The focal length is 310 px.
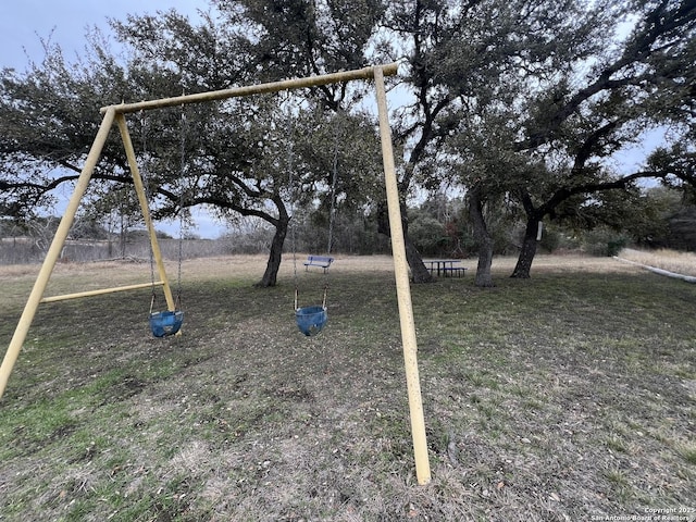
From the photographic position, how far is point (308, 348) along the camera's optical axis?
154 inches

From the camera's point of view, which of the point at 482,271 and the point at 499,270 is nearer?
the point at 482,271

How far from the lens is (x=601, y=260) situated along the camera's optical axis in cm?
1681

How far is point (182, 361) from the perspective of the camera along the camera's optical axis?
3.53m

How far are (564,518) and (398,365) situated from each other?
187 cm

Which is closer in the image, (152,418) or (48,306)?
(152,418)

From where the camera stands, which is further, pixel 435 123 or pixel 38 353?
pixel 435 123

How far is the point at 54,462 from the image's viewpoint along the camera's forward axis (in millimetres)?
1942

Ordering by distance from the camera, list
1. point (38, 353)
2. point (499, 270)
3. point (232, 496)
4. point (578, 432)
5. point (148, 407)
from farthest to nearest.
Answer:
point (499, 270) > point (38, 353) > point (148, 407) > point (578, 432) > point (232, 496)

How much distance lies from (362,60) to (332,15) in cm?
96

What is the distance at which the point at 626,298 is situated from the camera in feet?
21.7

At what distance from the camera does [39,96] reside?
176 inches

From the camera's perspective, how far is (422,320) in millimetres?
5055

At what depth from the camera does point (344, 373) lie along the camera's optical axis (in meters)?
3.17

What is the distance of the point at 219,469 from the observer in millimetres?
1870

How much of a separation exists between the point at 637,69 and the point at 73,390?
10.2m

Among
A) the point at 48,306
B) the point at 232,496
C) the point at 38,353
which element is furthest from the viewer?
the point at 48,306

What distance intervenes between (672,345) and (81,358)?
7.07 m

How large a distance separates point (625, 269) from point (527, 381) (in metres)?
13.3

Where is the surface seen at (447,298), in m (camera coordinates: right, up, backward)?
(2.13, -0.80, -6.73)

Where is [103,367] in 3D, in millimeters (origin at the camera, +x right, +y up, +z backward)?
(-2645, -1149, -3402)

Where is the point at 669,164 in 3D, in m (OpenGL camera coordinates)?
(6.10, 1.83, -5.96)

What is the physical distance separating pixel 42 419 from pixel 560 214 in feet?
39.0
